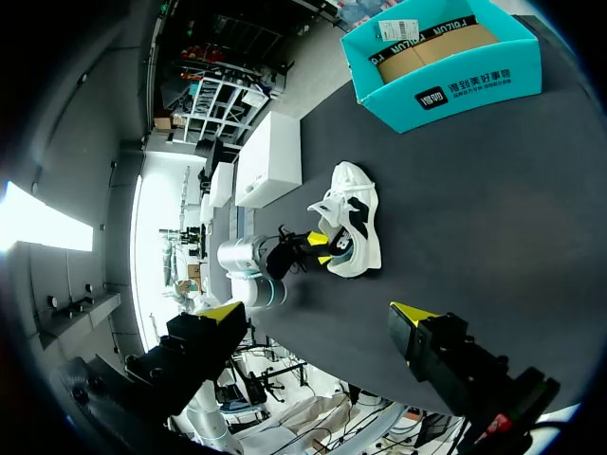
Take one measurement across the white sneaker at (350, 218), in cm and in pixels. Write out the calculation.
Physical size ≈ 13.9 cm
Endpoints: (319, 228), (375, 210)
Apparent size = √((375 - 319)² + (228 - 210)²) = 59 px
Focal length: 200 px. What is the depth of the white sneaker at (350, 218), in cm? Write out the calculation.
Distance from the camera = focal length × physical size / apparent size = 200 × 13.9 / 59 = 47.1 cm
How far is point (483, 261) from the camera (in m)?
0.266
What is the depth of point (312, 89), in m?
2.065
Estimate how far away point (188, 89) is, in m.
2.176
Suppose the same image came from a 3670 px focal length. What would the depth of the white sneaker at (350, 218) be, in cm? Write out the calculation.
Distance from the camera = focal length × physical size / apparent size = 3670 × 13.9 / 59 = 864.6 cm
